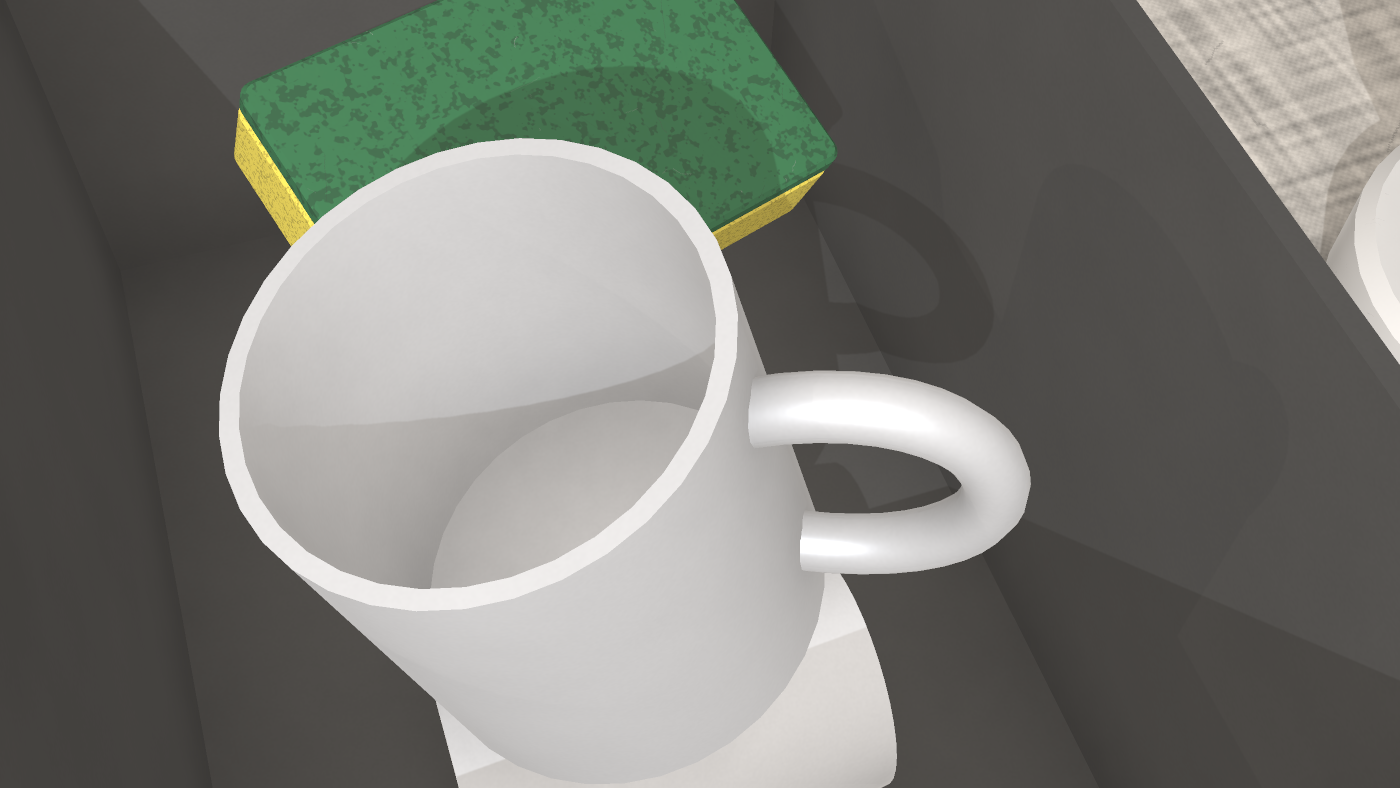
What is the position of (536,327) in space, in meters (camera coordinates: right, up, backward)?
(-0.028, 0.011, -0.279)

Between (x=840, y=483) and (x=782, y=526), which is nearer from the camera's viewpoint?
(x=782, y=526)

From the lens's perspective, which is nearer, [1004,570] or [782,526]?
[782,526]

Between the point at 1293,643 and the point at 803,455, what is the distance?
0.167 metres

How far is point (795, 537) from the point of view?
255mm

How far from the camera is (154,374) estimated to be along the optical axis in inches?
16.89

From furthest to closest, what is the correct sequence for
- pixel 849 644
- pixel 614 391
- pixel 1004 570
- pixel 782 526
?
pixel 1004 570, pixel 849 644, pixel 614 391, pixel 782 526

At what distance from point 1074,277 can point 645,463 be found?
0.092m

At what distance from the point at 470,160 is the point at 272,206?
103 millimetres

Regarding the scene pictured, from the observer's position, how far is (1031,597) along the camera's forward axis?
14.94 inches

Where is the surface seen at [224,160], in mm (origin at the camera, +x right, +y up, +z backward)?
(-127, 62, -429)

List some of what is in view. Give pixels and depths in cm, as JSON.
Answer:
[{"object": "mug", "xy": [536, 421], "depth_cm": 30.2}]

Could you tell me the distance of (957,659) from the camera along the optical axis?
1.270 ft

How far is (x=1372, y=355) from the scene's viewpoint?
0.233m

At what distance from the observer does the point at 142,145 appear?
1.365ft

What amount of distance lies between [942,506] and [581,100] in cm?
12.9

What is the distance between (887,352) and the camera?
1.424 feet

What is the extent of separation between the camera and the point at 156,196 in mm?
431
